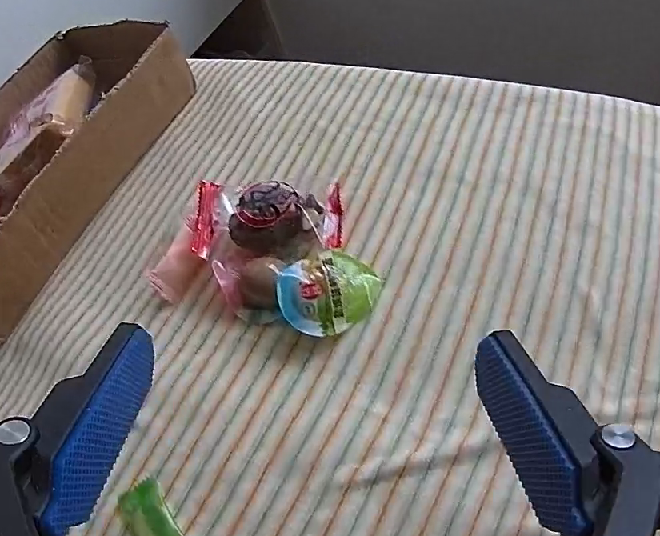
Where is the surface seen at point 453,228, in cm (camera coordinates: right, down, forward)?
(6.4, -2.0, 24.8)

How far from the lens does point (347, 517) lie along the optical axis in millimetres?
185

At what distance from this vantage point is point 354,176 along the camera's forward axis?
0.917 ft

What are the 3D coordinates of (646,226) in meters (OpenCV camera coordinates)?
(0.166, -0.016, 0.221)

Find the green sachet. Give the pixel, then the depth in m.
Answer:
[158, 529], 0.189 m

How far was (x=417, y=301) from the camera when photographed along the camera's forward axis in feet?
0.762

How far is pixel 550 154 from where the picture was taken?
10.17 inches

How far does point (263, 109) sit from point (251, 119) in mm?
12

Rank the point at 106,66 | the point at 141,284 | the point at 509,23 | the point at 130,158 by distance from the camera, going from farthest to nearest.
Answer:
the point at 509,23, the point at 106,66, the point at 130,158, the point at 141,284

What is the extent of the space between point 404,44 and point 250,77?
503 mm

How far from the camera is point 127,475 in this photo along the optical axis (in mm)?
209

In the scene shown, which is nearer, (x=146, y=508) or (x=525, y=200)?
(x=146, y=508)

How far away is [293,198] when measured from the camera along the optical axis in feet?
0.806

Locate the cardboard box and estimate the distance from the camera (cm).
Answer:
(51, 210), 26.9 cm

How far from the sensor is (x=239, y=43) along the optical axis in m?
0.806

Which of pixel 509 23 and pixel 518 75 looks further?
pixel 518 75

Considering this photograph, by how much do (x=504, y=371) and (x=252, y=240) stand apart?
16.5cm

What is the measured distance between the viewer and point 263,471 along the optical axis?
0.202 meters

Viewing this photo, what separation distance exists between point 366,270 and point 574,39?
62.3cm
